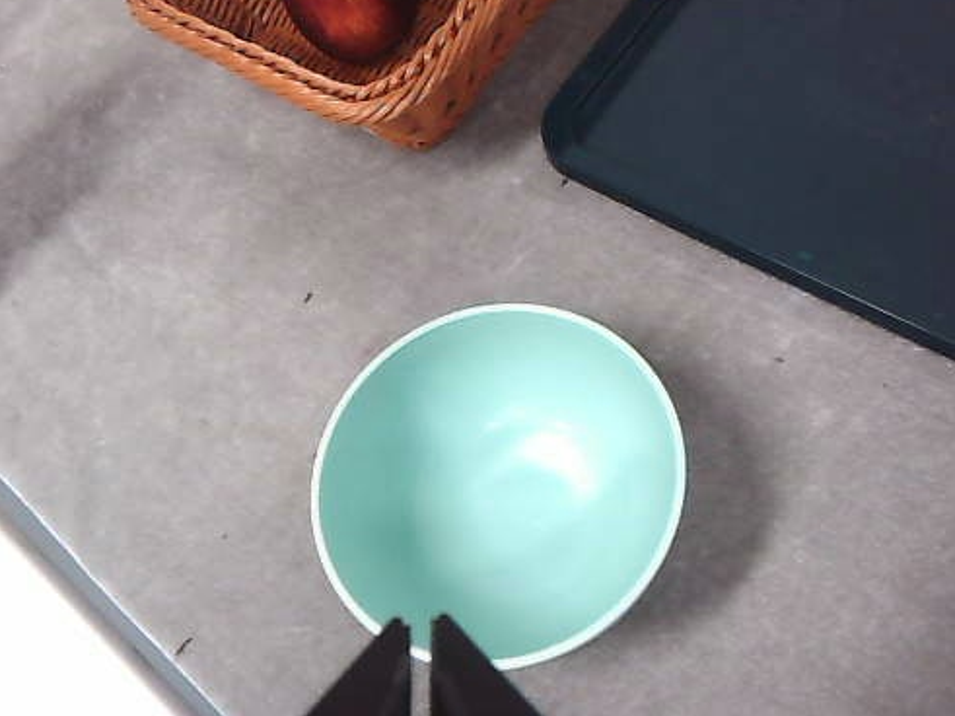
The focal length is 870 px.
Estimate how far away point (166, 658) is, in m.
0.353
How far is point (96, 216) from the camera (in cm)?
46.2
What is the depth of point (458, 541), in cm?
32.4
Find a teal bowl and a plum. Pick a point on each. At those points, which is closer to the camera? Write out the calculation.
Teal bowl: pixel (498, 483), depth ≈ 33.0 cm
Plum: pixel (347, 0), depth ≈ 38.8 cm
Comparison: 33.0 < 38.8
Answer: teal bowl
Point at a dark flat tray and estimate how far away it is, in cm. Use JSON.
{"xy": [827, 129], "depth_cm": 33.8}
